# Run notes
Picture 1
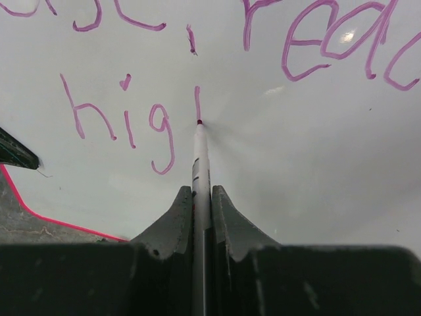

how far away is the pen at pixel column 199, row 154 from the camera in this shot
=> 16.2 centimeters from the camera.
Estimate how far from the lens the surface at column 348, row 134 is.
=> Approximately 16.8 centimeters.
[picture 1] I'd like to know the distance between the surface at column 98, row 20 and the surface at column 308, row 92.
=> 12.3 centimeters or so.
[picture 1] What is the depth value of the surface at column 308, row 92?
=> Looks like 15.7 centimeters.
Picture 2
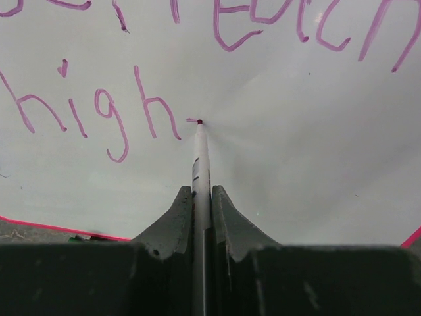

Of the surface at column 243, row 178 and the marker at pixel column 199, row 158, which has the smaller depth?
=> The marker at pixel column 199, row 158 is closer.
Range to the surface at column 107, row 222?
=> It's roughly 28.6 centimeters from the lens.
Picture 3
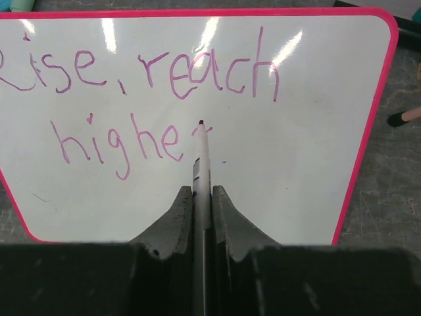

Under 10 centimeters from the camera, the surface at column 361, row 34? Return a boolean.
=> false
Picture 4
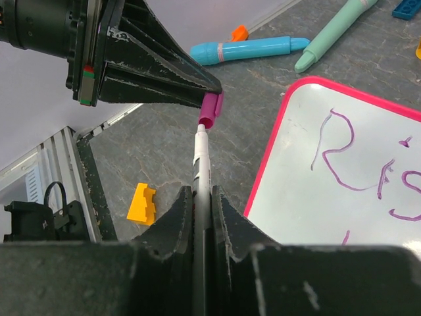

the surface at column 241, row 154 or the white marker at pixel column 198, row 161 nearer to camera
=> The white marker at pixel column 198, row 161.
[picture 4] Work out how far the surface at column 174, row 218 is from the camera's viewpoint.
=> Its depth is about 9.8 centimeters.
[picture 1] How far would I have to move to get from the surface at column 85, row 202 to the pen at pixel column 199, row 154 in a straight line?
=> Straight line: 17.2 centimeters.
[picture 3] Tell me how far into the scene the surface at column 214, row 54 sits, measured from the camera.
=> Depth: 24.8 centimeters.
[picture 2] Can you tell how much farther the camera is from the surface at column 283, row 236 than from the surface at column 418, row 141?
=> Estimated 8.8 centimeters.
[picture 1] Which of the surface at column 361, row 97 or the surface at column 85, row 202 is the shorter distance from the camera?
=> The surface at column 361, row 97, by the look of it.
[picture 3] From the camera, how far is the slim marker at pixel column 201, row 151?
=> 16.6 centimeters or so.
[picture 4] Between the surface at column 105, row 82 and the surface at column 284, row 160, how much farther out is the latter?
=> 7.5 centimeters, approximately.
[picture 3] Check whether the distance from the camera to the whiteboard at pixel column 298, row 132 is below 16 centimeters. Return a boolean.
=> false
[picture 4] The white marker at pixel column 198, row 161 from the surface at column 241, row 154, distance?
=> Somewhere around 33.3 centimeters.
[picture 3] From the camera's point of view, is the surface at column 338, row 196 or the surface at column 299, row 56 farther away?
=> The surface at column 338, row 196 is further.
